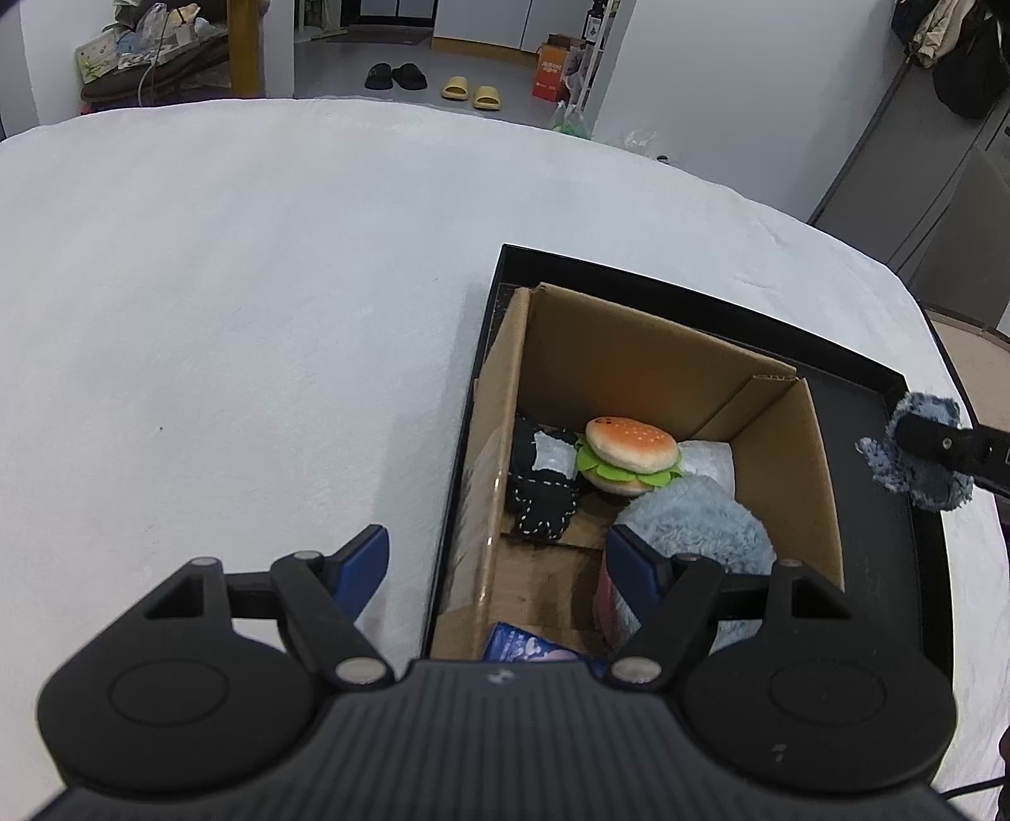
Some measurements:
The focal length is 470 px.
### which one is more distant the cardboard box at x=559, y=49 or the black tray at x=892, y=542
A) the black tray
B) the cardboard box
B

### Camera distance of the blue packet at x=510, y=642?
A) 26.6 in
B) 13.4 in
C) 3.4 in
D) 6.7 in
D

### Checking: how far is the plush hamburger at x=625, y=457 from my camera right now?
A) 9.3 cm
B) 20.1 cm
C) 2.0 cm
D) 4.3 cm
B

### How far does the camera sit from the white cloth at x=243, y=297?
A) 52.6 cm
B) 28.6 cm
B

